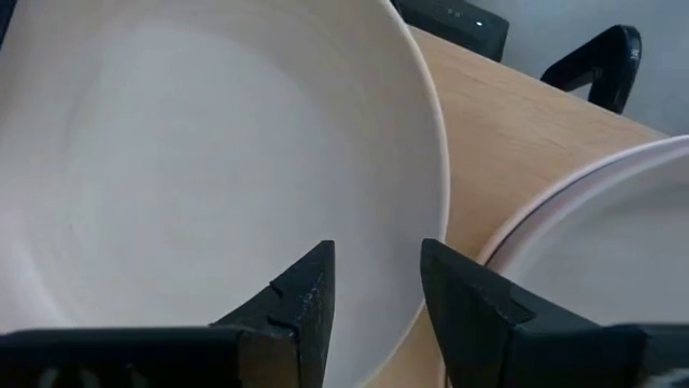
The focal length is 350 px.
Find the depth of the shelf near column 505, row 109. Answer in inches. 5.4 inches
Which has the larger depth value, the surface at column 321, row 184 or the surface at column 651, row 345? The surface at column 321, row 184
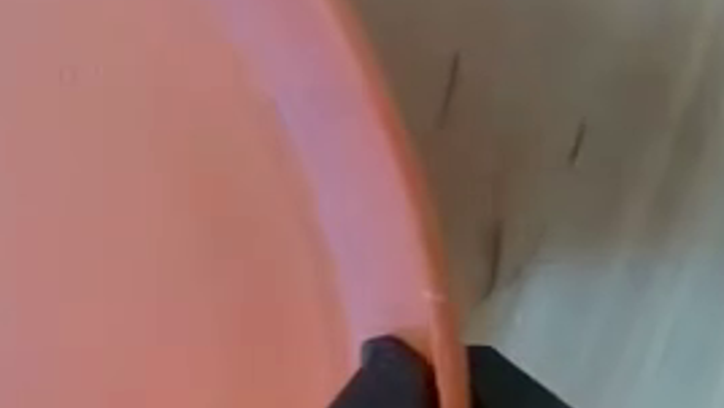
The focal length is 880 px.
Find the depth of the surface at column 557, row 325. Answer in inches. 5.0 inches
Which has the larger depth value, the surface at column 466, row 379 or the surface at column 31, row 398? The surface at column 31, row 398
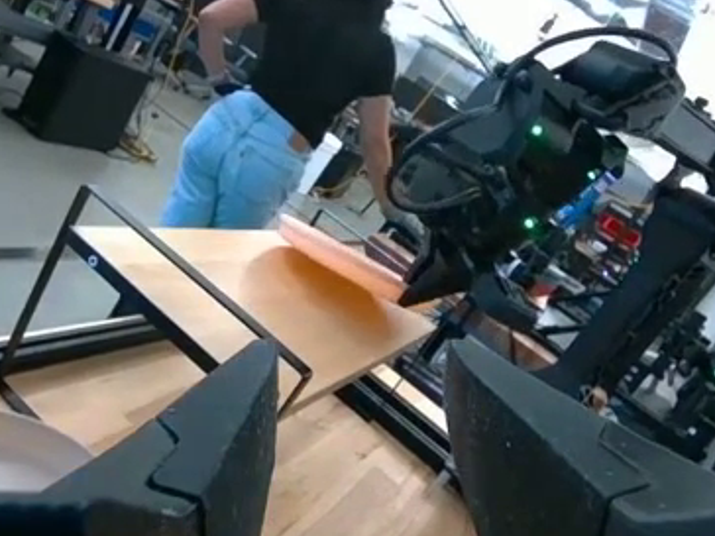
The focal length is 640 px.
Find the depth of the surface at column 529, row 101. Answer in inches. 17.5 inches
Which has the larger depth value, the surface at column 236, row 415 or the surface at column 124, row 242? The surface at column 124, row 242
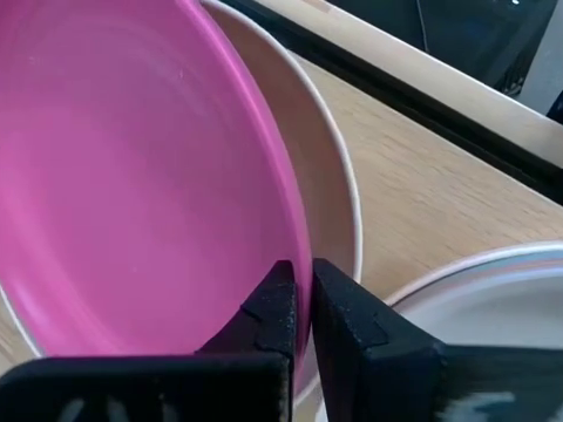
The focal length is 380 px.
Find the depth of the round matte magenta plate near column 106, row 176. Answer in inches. 5.7 inches
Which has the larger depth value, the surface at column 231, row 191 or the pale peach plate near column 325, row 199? The pale peach plate near column 325, row 199
